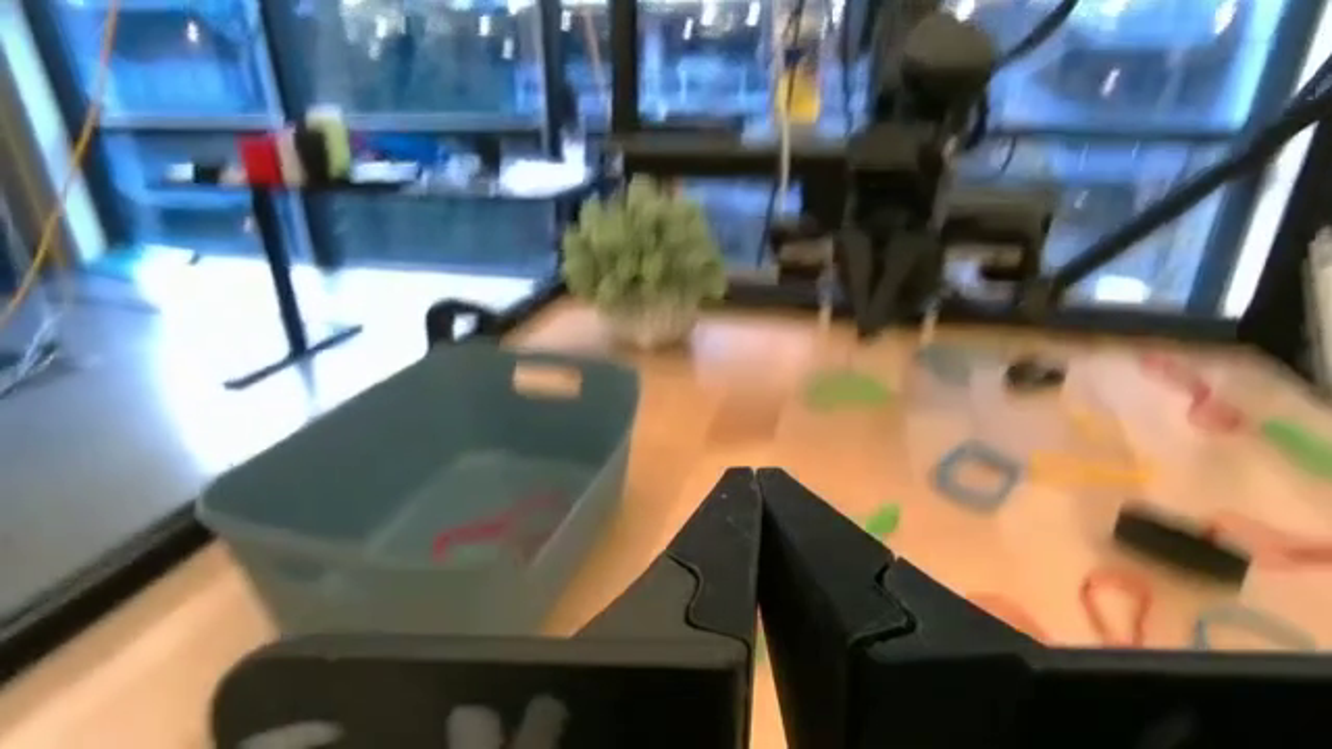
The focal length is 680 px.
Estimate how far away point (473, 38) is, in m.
2.671
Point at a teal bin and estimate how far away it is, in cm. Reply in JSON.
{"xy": [408, 523], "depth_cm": 39.0}
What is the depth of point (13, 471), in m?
2.019
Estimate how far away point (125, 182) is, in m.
3.322
